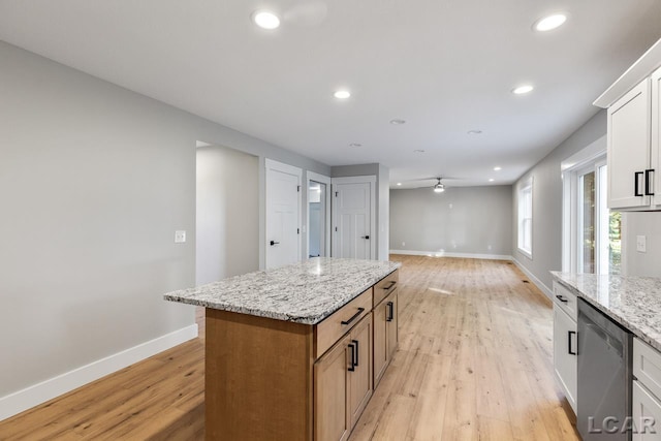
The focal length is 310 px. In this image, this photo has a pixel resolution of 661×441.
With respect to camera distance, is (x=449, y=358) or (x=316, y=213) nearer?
(x=449, y=358)

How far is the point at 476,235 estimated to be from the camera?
988 centimetres

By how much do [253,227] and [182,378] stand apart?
7.36 ft

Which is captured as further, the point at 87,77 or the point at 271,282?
the point at 87,77

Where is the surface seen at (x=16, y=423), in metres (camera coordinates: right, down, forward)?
(-1.92, 1.24, 1.90)

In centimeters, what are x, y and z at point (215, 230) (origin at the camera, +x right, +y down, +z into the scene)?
(-175, 16, 471)

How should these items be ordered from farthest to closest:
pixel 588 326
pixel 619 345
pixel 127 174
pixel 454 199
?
pixel 454 199 → pixel 127 174 → pixel 588 326 → pixel 619 345

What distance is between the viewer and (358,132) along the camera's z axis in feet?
12.8

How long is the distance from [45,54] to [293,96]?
174cm

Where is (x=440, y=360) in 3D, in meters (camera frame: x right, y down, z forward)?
(0.98, 1.25, 2.76)

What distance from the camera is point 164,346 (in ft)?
9.73

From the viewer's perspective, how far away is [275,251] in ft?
15.1

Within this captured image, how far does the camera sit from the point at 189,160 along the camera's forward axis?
323 centimetres

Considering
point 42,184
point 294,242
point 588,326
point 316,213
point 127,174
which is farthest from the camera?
point 316,213

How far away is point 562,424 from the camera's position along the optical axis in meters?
1.89

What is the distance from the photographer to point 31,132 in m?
2.08

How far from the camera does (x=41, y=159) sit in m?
2.13

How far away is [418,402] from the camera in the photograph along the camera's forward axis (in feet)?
7.01

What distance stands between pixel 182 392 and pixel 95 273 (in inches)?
45.1

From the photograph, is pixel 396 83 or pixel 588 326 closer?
pixel 588 326

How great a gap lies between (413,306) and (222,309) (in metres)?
3.61

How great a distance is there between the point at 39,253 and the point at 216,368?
166cm

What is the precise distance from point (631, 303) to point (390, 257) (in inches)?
348
